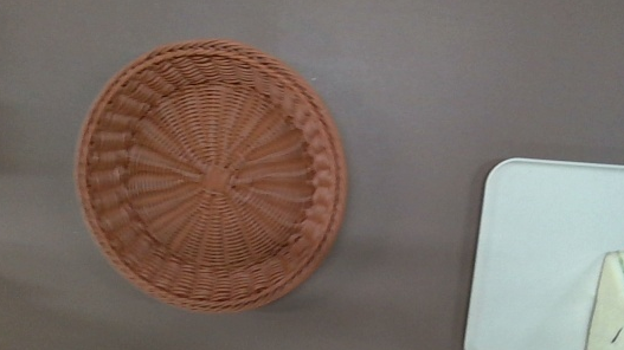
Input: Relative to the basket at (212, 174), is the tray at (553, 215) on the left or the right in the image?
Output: Right
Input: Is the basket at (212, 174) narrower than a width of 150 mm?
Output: No
